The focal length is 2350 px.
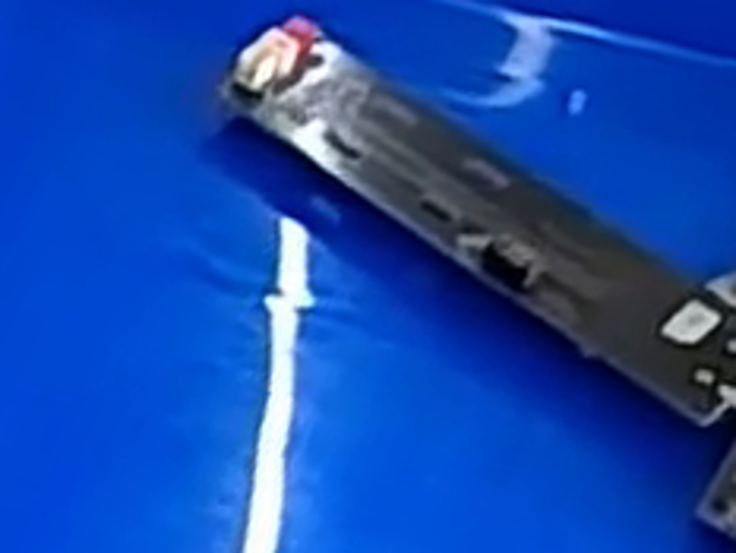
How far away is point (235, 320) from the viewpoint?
1.098 ft

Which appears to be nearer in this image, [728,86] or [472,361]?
[472,361]

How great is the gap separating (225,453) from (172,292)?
0.035 meters

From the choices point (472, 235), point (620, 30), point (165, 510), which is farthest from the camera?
point (620, 30)

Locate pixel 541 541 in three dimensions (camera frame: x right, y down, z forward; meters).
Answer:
(0.023, 0.035, 0.316)

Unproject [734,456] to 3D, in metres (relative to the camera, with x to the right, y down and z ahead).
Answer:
(0.050, 0.025, 0.327)

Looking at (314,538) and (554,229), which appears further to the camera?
(554,229)

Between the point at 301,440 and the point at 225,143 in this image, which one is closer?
the point at 301,440

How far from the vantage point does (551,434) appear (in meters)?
0.332

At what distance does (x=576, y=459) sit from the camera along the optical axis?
0.328 m

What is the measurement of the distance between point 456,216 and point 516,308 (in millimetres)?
16

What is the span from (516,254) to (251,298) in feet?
0.126

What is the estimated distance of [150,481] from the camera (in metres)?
0.315

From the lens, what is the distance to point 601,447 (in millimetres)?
330

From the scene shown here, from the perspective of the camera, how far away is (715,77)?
393 millimetres

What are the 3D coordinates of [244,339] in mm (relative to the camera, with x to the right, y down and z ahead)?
(-17, 9, 331)

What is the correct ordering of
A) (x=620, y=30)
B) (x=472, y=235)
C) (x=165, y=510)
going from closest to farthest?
(x=165, y=510) → (x=472, y=235) → (x=620, y=30)

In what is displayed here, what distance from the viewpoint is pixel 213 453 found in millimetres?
316

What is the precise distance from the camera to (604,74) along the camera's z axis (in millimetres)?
395

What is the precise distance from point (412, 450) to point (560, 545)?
0.025m

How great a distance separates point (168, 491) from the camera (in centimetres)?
31.3

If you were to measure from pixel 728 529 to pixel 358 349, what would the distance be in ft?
0.188
